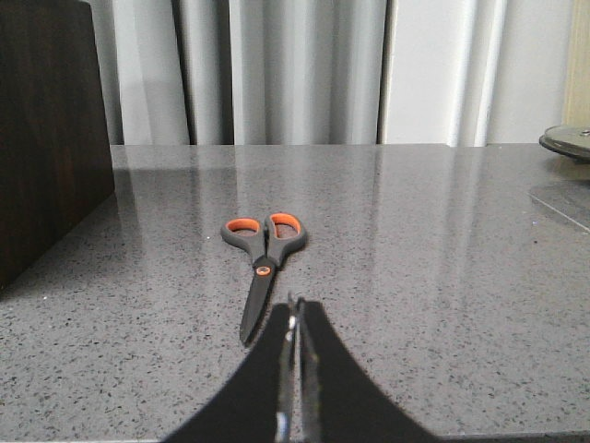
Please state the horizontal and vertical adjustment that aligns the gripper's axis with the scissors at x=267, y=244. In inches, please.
Left by 1.0 in, then down by 3.8 in
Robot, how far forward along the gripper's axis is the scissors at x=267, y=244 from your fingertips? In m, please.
Approximately 0.269 m
